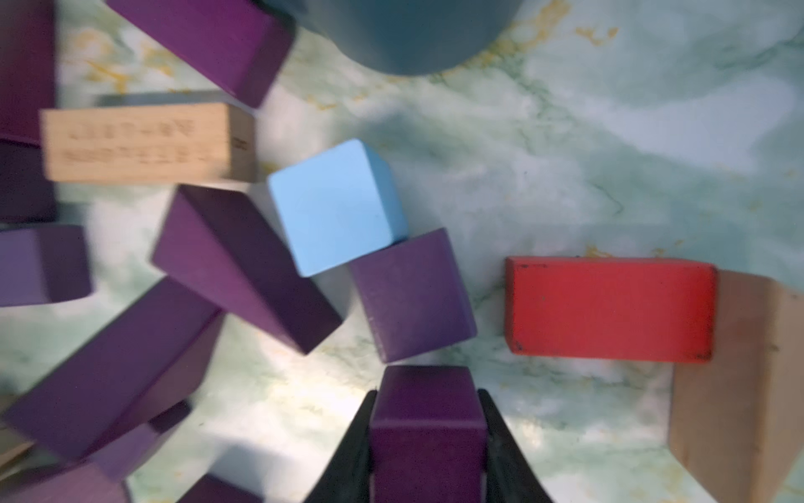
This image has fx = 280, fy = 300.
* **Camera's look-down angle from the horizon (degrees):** 81 degrees
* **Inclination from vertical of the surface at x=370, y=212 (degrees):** 87 degrees
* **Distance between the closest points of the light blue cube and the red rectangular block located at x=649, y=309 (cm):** 3.4 centimeters
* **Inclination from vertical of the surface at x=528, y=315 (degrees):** 88 degrees
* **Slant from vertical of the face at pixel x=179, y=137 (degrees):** 86 degrees
